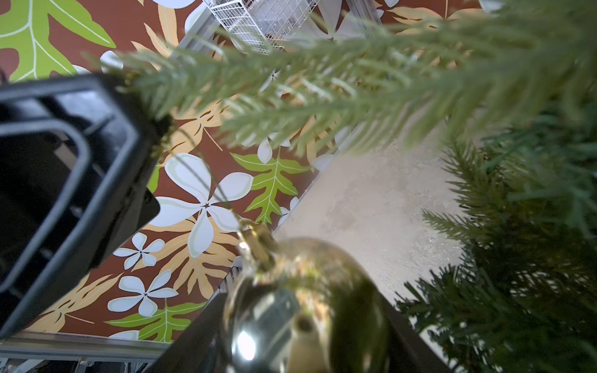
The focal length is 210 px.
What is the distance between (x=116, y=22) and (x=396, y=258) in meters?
0.60

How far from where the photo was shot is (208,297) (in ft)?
2.15

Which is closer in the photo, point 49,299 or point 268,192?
point 49,299

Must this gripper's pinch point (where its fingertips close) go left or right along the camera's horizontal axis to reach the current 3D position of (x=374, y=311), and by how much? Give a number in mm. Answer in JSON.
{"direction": "right", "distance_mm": 26}

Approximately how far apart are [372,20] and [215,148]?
48.6 cm

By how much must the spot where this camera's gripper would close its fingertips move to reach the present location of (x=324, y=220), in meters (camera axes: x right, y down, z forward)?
(0.065, 0.029, 0.415)

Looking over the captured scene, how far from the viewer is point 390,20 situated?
0.50m

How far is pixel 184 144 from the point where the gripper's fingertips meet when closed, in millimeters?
464

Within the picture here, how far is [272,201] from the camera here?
63.0 centimetres

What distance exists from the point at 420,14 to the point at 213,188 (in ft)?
1.95

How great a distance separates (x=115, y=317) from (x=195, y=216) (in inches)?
12.64

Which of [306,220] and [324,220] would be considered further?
[306,220]

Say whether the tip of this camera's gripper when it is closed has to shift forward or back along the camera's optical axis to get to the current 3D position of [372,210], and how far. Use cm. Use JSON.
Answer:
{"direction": "forward", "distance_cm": 34.4}

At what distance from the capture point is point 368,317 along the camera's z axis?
6.9 centimetres

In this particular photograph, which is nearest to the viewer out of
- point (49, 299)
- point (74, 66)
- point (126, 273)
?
point (49, 299)

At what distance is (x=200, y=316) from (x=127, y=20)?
47.8 centimetres

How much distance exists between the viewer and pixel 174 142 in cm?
45.1

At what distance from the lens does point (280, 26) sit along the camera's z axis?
0.31 metres

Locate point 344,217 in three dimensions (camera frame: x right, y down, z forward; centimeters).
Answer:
(10.9, 6.7, 47.7)

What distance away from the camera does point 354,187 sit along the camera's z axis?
49.9 cm

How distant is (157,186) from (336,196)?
416mm

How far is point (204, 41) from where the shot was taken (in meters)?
0.38

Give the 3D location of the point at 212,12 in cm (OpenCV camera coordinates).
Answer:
(-15.2, -29.0, 37.6)

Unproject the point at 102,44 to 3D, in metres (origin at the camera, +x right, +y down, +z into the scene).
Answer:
(-0.323, -0.219, 0.346)

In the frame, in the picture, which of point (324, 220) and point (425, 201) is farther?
point (324, 220)

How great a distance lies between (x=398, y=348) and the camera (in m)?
0.07

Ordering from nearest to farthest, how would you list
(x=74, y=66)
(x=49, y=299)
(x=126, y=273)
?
(x=49, y=299)
(x=74, y=66)
(x=126, y=273)
